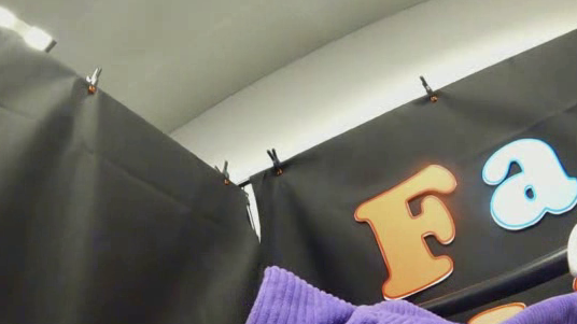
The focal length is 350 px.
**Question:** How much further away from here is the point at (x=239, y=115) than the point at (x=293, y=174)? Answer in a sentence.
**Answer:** The point at (x=239, y=115) is 107.9 cm farther back.

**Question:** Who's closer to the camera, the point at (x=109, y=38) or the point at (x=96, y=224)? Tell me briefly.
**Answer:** the point at (x=96, y=224)

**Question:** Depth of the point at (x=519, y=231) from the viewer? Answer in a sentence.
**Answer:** The camera is 58.5 cm from the point at (x=519, y=231).

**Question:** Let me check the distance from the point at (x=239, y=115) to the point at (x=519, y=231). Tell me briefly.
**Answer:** 176.9 cm or so.

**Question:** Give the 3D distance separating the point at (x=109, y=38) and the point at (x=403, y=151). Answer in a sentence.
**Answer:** That's roughly 164.1 cm.

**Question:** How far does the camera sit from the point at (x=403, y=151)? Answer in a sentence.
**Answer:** The depth is 87.4 cm.

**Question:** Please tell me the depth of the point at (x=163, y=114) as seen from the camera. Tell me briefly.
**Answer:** Depth: 220.1 cm.

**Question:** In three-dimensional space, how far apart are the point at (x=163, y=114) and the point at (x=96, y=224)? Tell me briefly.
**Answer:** Around 185.7 cm.

